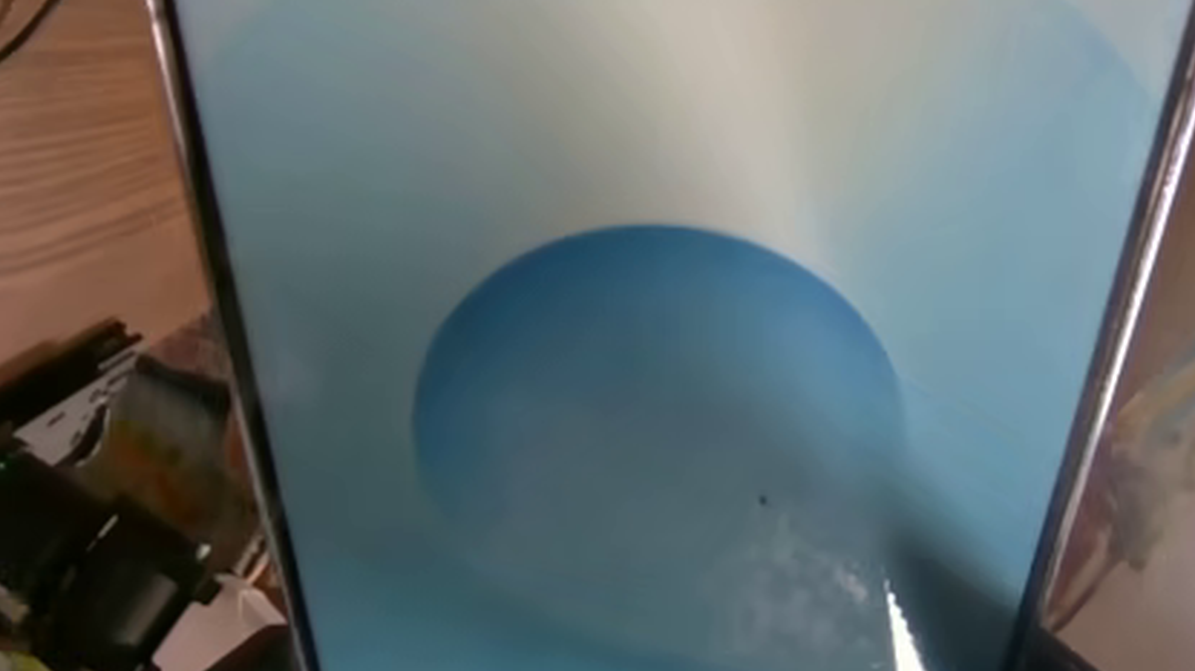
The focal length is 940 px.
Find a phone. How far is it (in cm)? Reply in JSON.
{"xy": [686, 119], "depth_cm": 6.8}
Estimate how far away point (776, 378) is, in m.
0.077
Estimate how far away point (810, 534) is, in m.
0.084
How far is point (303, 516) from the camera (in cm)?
8.6
